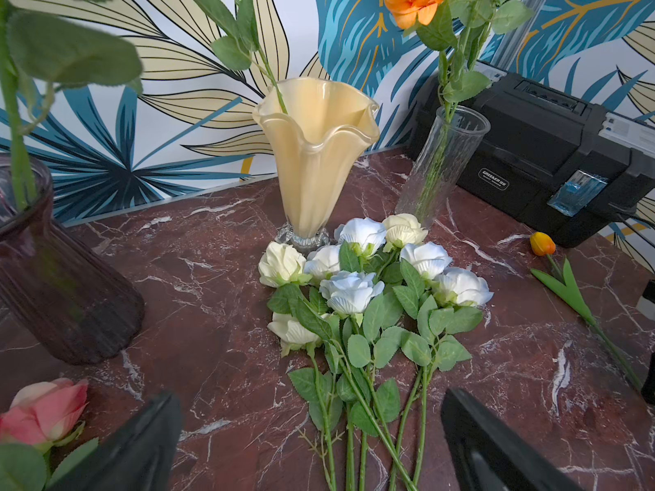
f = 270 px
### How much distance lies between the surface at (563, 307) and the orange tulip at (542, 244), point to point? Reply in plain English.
It comes to 113 mm.

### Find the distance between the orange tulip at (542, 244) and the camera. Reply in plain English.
It's roughly 545 mm from the lens.

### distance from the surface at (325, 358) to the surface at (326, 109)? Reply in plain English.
I'd say 305 mm.

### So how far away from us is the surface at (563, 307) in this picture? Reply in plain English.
That's 495 mm.

